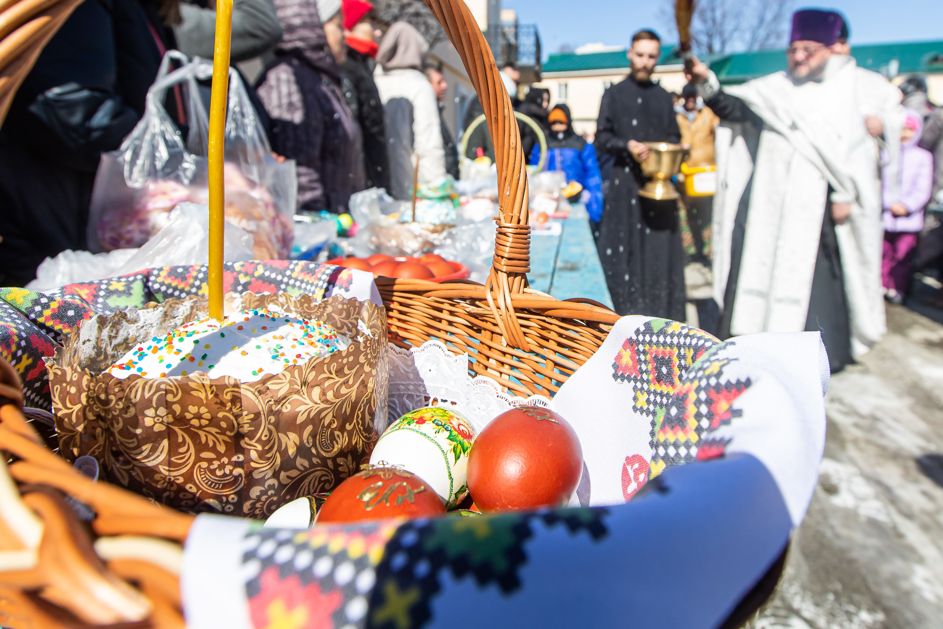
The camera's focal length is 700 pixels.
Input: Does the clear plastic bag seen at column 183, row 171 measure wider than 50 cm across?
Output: Nope
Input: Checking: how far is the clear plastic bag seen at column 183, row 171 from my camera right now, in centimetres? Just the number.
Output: 71.4
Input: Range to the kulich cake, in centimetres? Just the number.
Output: 37.8
